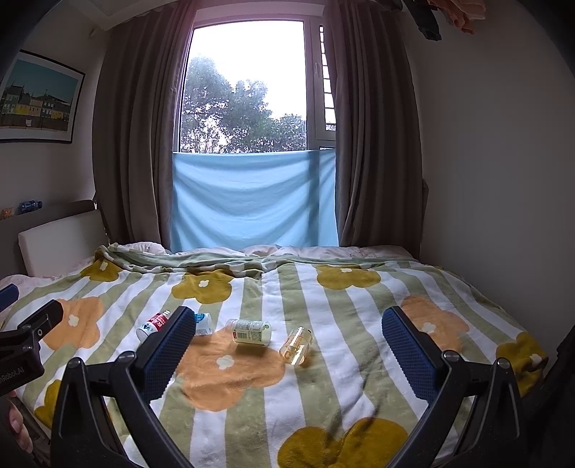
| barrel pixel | Not in view. |
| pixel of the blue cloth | (255,202) |
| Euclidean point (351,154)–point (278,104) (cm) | 57.7 |
